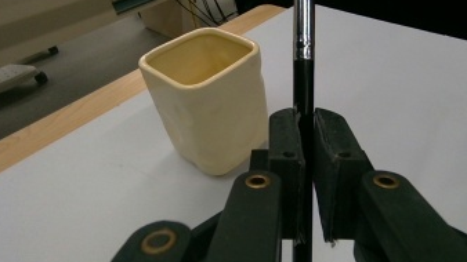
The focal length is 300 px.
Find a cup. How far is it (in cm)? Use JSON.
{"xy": [206, 99], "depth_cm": 22.1}
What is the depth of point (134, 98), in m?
0.394
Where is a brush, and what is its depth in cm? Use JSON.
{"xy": [303, 19], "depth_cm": 8.8}
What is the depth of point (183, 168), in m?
0.299
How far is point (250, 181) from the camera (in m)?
0.069
